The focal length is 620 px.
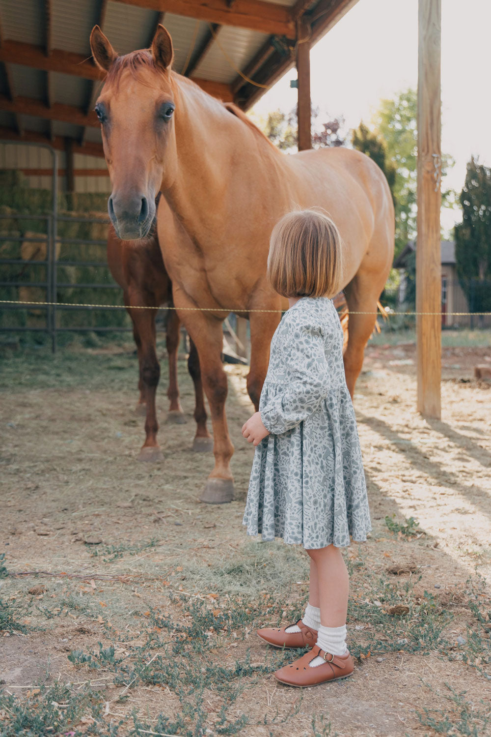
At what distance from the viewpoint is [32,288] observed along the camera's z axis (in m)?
11.4

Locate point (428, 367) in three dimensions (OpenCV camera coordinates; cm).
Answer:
(154, -1, 525)

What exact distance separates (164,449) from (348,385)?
1376mm

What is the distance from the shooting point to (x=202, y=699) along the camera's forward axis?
152 centimetres

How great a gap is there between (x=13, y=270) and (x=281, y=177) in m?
8.94

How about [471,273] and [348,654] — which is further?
[471,273]

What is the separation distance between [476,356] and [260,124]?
500 inches

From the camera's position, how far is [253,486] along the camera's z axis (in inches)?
69.8

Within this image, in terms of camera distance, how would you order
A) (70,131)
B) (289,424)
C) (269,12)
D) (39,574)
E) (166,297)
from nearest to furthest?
(289,424), (39,574), (166,297), (269,12), (70,131)

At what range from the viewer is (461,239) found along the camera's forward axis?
75.5 ft

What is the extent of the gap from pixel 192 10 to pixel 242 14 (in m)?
0.52

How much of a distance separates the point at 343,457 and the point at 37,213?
11.6m

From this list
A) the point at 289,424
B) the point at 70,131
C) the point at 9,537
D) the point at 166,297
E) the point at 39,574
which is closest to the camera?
the point at 289,424

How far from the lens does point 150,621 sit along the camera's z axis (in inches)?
77.0

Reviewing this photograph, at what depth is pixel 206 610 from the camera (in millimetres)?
1993

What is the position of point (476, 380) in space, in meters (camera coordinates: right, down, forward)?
(2.68, 0.14, 7.24)

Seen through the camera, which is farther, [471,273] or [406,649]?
[471,273]

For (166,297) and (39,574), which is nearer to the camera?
(39,574)

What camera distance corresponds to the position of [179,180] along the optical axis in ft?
9.60

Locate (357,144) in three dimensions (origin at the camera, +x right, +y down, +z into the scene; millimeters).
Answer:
(3786, -7571, 21172)

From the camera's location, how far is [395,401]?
6.07 metres

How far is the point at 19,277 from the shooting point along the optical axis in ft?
36.7

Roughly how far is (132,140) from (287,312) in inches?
47.9
